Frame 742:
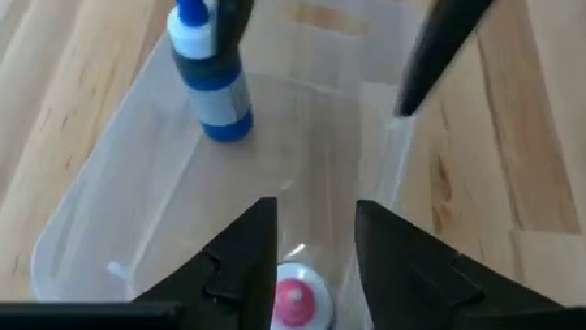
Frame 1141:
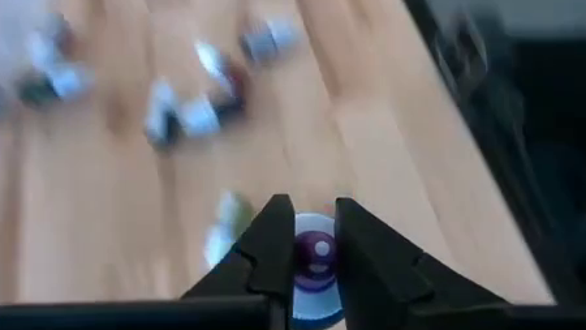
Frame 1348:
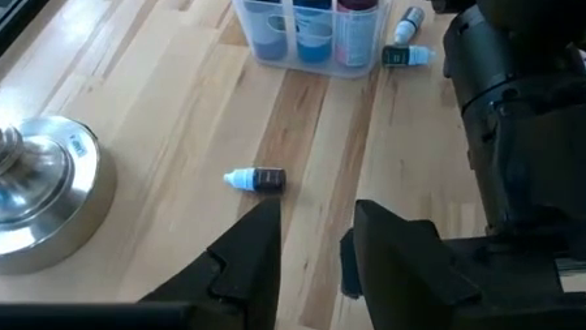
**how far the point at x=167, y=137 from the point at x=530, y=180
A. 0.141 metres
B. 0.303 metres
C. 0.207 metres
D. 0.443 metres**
B. 0.303 metres

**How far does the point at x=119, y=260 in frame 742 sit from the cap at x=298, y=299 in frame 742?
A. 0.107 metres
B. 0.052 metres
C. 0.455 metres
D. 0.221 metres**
A. 0.107 metres

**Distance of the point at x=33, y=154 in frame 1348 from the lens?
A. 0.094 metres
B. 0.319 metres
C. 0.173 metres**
B. 0.319 metres

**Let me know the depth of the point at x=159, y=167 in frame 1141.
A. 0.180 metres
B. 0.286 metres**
B. 0.286 metres

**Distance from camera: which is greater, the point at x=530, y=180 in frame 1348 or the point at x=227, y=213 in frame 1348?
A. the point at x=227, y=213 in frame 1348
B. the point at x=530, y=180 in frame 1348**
A. the point at x=227, y=213 in frame 1348

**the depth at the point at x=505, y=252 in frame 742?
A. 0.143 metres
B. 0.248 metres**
B. 0.248 metres

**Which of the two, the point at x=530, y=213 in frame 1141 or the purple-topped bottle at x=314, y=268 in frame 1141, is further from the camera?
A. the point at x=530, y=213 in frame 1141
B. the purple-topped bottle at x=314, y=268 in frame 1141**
A. the point at x=530, y=213 in frame 1141

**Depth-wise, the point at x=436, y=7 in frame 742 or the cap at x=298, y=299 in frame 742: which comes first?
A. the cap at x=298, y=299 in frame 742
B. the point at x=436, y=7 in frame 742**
B. the point at x=436, y=7 in frame 742

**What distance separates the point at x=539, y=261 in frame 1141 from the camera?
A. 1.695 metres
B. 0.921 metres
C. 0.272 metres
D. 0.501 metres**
C. 0.272 metres

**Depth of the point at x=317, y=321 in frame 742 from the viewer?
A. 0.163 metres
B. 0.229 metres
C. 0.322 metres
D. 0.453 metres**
B. 0.229 metres

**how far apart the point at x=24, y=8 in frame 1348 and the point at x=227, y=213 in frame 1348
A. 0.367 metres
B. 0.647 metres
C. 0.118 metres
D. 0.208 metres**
A. 0.367 metres

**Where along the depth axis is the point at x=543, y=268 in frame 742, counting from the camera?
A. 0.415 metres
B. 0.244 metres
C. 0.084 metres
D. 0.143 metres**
B. 0.244 metres

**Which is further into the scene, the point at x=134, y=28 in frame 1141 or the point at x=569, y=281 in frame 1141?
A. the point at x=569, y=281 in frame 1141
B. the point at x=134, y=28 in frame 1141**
B. the point at x=134, y=28 in frame 1141

